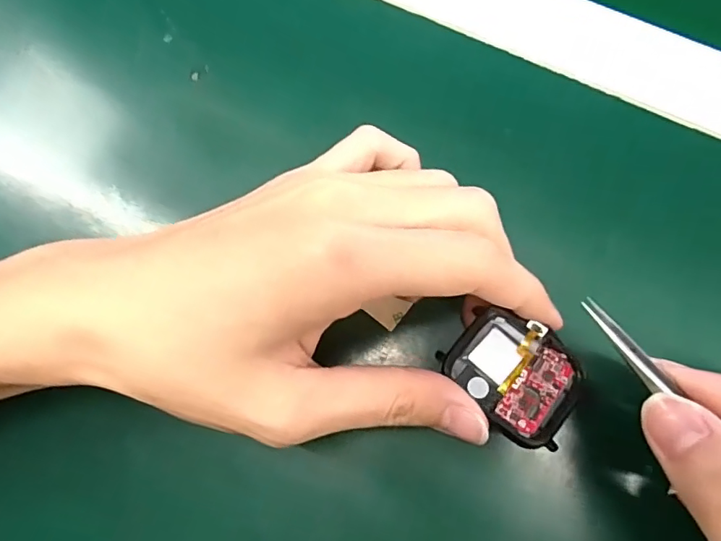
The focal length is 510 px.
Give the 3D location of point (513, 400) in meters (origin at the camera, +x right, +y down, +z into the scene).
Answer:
(0.052, 0.044, 0.170)

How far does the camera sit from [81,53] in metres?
0.737

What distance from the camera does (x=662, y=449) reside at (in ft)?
0.454

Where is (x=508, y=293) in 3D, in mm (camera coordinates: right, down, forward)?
(47, 7, 157)

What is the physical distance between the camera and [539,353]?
0.576 feet

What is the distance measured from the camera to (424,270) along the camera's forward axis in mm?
148

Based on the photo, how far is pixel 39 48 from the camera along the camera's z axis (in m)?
0.708

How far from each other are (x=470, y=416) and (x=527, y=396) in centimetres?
2.3

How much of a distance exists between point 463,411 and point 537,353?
3.6 cm

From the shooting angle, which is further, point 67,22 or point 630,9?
point 630,9

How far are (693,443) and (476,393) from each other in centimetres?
6.4

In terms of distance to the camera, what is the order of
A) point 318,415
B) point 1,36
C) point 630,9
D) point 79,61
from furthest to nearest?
point 630,9 > point 79,61 > point 1,36 > point 318,415

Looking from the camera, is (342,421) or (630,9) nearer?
(342,421)

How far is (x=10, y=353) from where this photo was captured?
0.162 meters

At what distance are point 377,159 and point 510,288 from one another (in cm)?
7.7

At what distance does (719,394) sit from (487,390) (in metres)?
0.068

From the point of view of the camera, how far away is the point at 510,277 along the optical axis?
15.5 centimetres

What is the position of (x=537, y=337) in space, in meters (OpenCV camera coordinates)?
(0.063, 0.024, 0.175)

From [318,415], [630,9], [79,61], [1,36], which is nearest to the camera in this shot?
[318,415]

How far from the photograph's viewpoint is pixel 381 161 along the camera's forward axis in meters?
0.200

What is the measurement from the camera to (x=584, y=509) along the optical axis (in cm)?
21.9

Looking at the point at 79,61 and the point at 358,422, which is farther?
the point at 79,61
